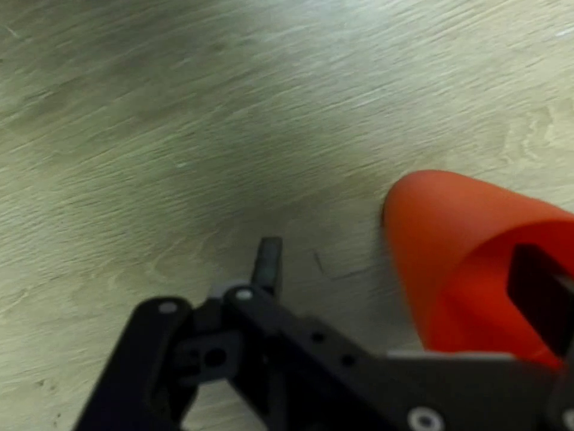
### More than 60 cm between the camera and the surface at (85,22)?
no

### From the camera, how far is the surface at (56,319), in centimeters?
Approximately 30.0 cm.

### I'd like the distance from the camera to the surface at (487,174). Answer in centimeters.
27.4 cm or so.

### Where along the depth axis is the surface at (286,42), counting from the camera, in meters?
The depth is 0.248 m.

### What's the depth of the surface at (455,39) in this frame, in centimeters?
About 24.9 cm from the camera.

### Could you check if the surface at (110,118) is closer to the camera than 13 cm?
no

